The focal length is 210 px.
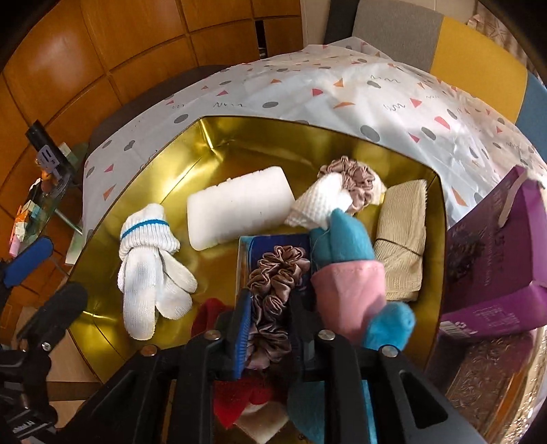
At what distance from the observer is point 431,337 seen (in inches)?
3.42

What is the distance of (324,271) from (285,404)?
3.48 inches

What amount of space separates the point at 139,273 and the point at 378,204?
0.217 m

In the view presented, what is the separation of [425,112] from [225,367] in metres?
0.472

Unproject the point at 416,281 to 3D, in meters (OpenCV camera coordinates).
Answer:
(0.105, 0.030, 0.119)

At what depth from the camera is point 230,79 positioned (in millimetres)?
427

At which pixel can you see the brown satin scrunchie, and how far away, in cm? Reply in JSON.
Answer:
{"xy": [277, 270], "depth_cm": 12.5}

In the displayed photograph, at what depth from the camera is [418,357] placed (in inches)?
3.44

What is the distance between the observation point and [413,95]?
27.5 cm

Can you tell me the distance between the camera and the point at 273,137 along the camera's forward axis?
221mm

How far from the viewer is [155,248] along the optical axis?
0.162m

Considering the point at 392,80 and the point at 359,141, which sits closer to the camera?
the point at 359,141

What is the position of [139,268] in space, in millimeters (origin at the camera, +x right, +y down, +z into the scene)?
(-107, 25, 150)

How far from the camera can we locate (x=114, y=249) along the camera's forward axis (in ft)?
0.592

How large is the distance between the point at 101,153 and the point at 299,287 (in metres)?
0.534

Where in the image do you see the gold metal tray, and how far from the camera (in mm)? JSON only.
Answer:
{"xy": [144, 178], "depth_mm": 191}

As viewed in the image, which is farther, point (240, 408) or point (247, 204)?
point (247, 204)

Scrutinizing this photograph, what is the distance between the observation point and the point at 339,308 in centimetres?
10.2

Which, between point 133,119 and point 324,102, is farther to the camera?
point 133,119
